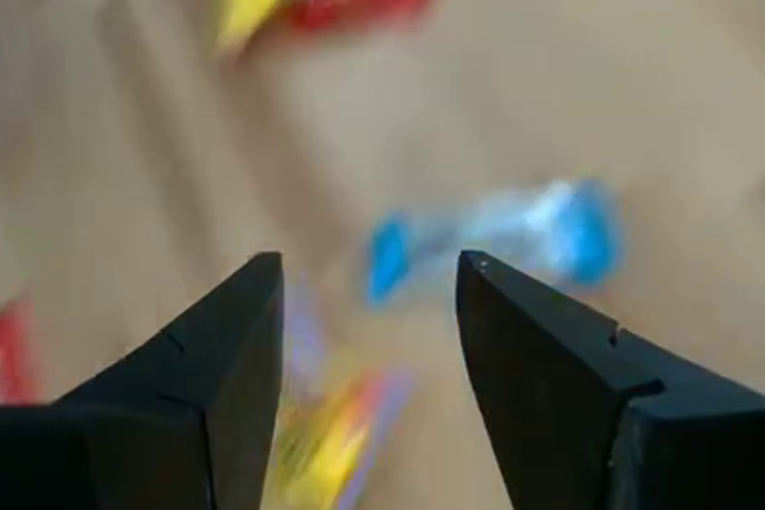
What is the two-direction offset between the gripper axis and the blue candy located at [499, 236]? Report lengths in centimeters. You'd move 5.7 centimeters right and 5.0 centimeters down.
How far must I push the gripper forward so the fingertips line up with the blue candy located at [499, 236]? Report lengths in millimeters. About 116 millimeters along the axis.
